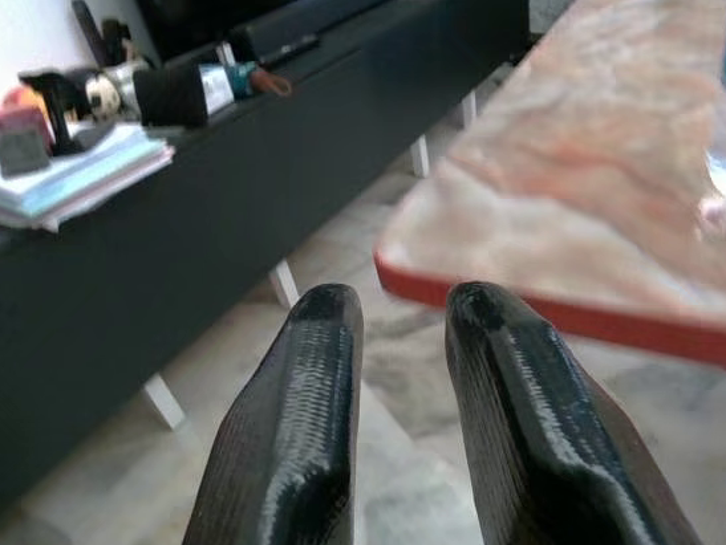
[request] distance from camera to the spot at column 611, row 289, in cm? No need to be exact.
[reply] The range from the camera to the spot at column 611, row 289 is 19 cm.
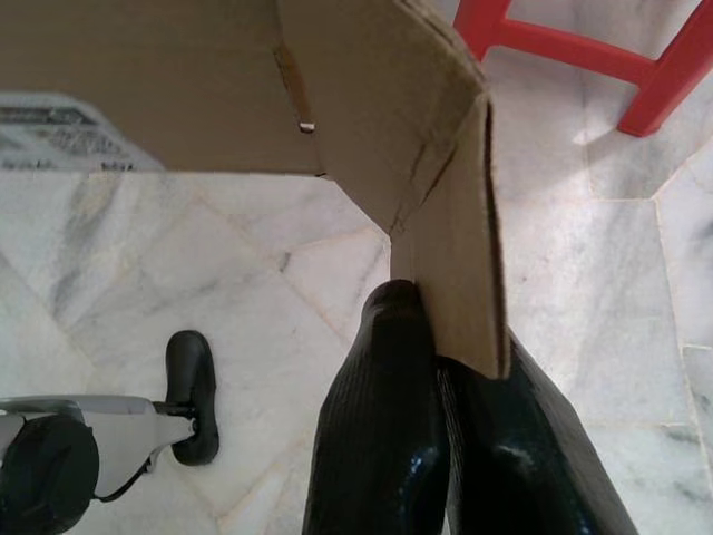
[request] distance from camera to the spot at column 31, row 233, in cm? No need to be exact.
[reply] The range from the camera to the spot at column 31, row 233 is 76 cm.
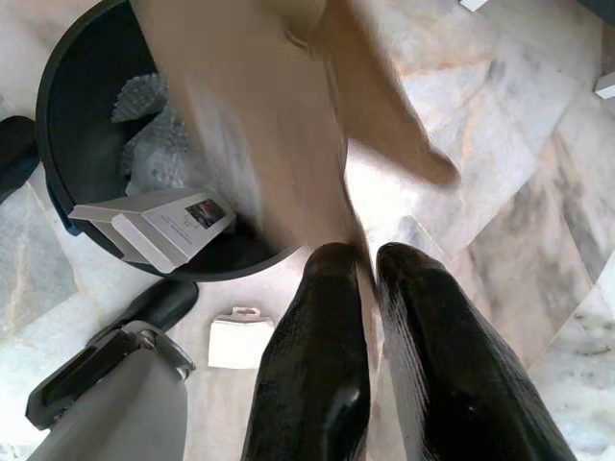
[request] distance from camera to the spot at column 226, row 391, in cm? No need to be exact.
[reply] The range from the camera to the spot at column 226, row 391 is 67 cm.
